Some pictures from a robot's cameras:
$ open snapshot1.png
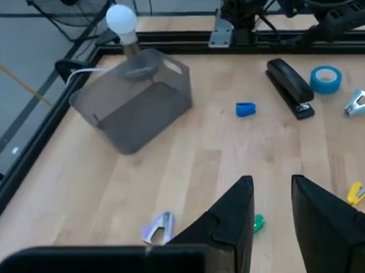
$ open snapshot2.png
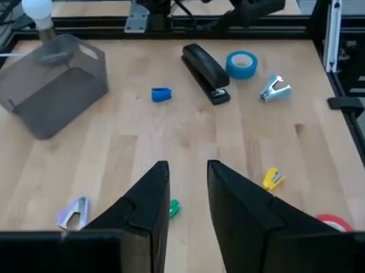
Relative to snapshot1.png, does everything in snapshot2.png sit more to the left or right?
left
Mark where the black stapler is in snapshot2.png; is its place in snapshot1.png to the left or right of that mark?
right
